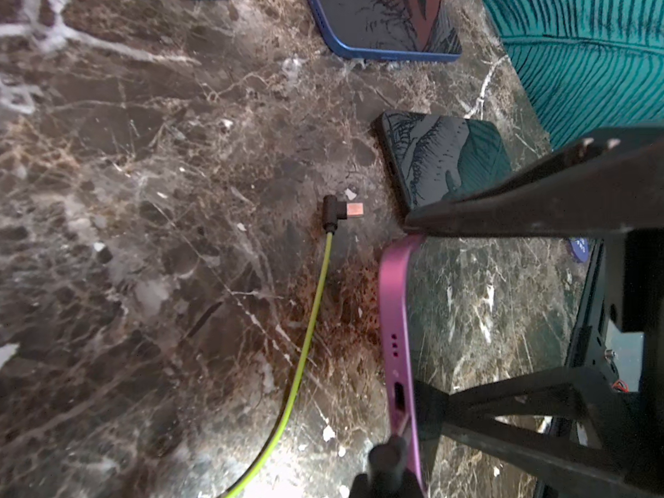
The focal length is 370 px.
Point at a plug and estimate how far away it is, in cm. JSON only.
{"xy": [337, 208], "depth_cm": 18.4}
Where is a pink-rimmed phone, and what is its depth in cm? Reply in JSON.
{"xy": [392, 259], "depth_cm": 10.8}
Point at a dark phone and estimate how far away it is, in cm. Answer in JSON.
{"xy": [446, 154], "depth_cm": 26.6}
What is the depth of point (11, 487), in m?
0.098
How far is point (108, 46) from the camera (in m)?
0.137
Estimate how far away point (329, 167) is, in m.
0.198
